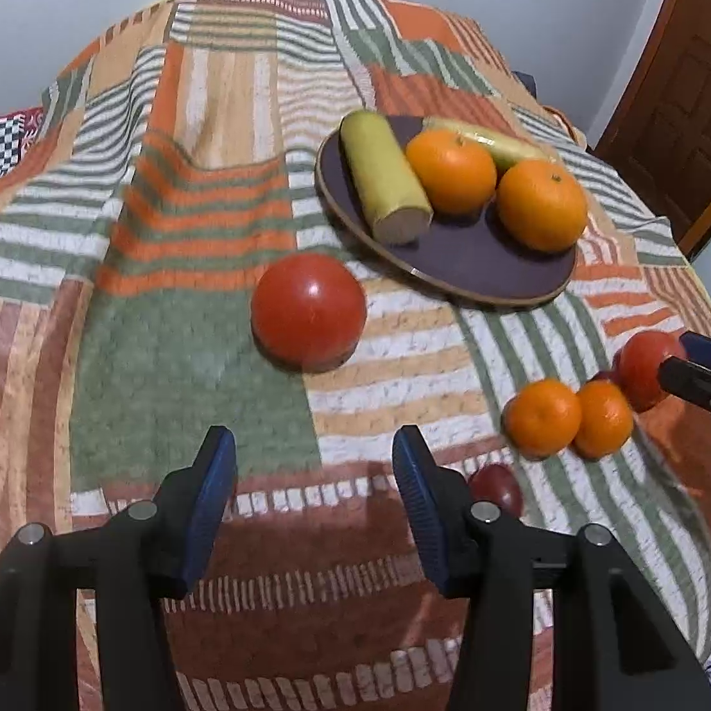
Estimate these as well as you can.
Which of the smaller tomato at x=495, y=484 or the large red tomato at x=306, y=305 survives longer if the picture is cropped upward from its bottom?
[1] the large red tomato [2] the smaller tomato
1
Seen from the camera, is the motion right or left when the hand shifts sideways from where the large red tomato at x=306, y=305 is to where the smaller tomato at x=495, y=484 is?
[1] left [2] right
2
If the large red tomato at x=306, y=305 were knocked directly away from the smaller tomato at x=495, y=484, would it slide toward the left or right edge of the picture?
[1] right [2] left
2
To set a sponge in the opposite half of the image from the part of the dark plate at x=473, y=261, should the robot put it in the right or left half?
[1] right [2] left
2
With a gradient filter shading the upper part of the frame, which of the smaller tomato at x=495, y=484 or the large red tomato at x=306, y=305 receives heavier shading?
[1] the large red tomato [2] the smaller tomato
1
